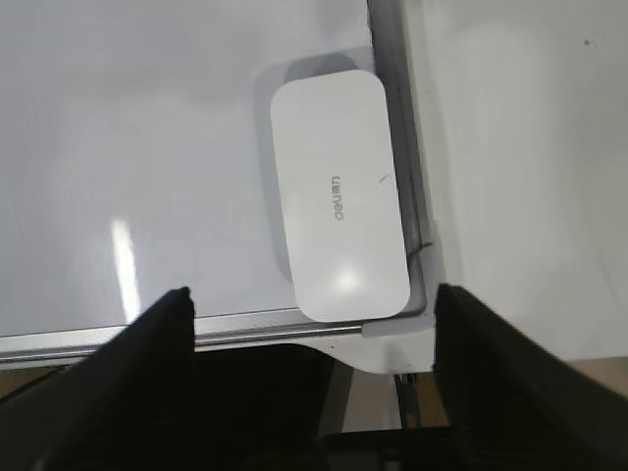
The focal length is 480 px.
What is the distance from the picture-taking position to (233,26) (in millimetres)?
289

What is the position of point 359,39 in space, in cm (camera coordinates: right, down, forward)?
(2.5, -10.2, 27.6)

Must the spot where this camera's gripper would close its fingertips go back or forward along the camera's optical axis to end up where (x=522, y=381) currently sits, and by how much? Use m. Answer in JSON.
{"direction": "back", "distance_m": 0.044}

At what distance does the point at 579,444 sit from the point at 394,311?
0.641ft

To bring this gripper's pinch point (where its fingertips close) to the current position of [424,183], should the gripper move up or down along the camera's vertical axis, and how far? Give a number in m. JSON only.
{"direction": "up", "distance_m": 0.045}

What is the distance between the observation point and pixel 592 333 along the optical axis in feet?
0.896

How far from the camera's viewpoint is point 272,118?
25.9 centimetres

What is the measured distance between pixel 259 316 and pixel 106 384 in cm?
21.9

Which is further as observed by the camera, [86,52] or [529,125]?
[86,52]

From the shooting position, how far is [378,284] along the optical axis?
0.826ft

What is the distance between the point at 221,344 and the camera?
11.91 inches

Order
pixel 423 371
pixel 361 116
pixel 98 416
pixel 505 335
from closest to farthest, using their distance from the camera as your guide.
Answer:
pixel 98 416, pixel 505 335, pixel 361 116, pixel 423 371

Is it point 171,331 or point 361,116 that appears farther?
point 361,116

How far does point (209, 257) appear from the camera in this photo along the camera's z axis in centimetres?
30.2

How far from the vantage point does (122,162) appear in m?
0.308

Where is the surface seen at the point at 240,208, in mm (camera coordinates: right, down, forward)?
(-46, -6, 296)

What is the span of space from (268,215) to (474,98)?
137 millimetres

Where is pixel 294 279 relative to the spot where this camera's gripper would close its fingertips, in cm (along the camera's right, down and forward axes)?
(-1.0, 0.8, 13.7)

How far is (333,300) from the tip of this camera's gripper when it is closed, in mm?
137

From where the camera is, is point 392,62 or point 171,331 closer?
point 171,331

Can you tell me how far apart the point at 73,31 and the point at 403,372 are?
29.6 cm

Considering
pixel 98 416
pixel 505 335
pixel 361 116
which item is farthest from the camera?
pixel 361 116

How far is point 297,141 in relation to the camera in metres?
0.255

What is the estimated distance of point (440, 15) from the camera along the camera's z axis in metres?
0.273

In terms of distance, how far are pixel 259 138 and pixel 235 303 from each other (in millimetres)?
103

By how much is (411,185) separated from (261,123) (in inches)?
3.82

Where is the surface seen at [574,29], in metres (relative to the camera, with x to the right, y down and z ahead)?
(0.139, -0.101, 0.262)
